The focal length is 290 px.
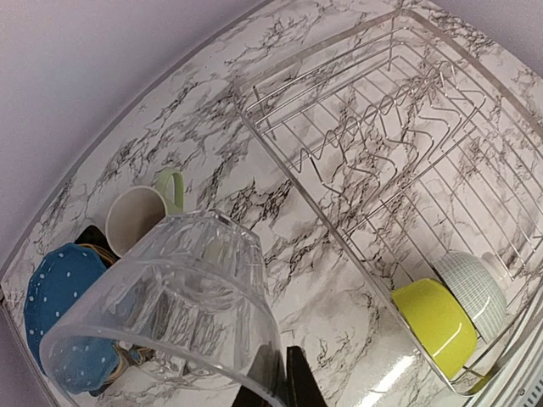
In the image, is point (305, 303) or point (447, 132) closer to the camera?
point (305, 303)

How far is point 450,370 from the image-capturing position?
190 millimetres

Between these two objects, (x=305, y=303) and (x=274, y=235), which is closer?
(x=305, y=303)

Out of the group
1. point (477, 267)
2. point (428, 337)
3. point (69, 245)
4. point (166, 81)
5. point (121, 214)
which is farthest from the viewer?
point (166, 81)

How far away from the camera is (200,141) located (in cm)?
41.4

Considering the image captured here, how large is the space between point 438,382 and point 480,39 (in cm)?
64.8

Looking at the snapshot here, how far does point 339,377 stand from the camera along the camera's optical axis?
0.30m

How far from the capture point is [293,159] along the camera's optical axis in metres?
0.39

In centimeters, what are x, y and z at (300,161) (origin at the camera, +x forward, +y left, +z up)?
(38.4, -3.3, 6.5)

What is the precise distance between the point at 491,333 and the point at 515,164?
30.2 cm

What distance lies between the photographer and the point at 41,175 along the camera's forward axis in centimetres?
40.7

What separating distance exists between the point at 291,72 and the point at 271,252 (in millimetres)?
291

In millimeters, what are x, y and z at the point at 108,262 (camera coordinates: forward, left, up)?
(322, 217, -68)

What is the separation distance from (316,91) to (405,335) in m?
0.37

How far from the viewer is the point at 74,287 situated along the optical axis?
31.4 centimetres

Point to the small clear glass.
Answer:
(170, 314)

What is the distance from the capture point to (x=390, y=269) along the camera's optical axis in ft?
1.08

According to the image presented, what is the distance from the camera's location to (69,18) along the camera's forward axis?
10.87 inches
